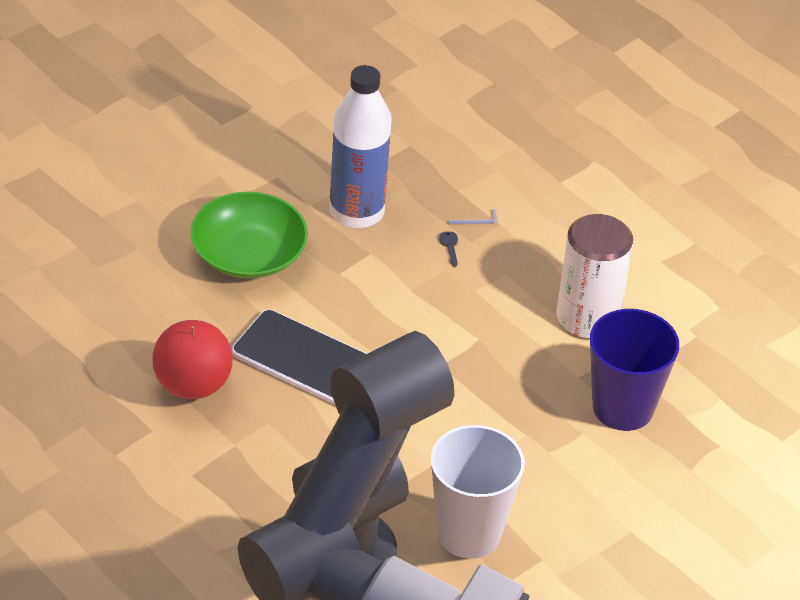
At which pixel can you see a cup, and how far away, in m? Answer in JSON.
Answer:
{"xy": [630, 366], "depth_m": 2.786}

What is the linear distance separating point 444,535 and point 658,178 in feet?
1.896

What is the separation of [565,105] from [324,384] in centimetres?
51.0

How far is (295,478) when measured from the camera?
2.535 m

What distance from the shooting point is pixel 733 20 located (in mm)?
3211

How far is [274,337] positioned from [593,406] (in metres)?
0.329

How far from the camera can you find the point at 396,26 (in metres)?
3.169

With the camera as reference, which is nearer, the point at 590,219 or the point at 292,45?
the point at 590,219

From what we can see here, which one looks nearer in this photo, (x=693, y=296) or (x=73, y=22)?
(x=693, y=296)

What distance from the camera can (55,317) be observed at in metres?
2.826

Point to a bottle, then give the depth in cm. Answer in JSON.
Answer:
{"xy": [360, 152], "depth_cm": 286.1}

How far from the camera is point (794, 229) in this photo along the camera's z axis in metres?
2.977

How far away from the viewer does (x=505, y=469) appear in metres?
2.626

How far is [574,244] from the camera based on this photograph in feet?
9.090

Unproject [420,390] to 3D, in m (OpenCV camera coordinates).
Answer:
(0.017, 0.077, 2.357)

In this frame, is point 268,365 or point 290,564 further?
point 268,365

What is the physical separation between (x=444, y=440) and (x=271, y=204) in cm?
43.3

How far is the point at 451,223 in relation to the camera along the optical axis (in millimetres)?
2950

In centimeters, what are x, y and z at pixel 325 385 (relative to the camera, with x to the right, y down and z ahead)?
(-7.4, 8.5, 277.2)
